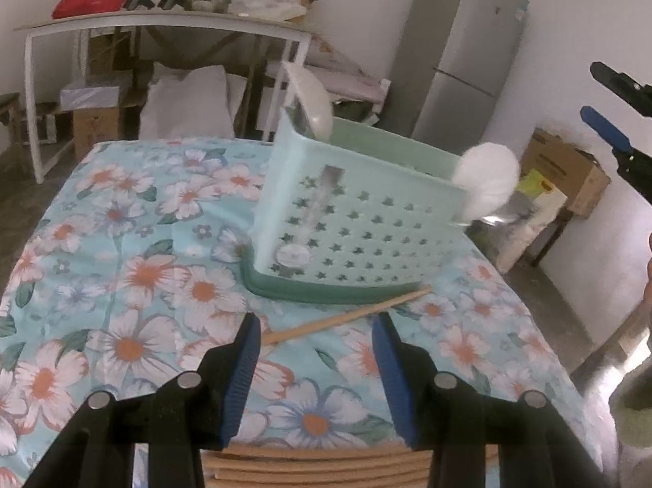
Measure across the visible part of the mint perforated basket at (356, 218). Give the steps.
Real size ≈ 15.0 cm
Opposite edges: (337, 303), (383, 130)
Size in pixels = √((383 - 337)² + (303 - 130)²) = 179 px
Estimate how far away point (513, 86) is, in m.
1.672
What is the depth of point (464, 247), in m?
0.398
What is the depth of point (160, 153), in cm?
37.1
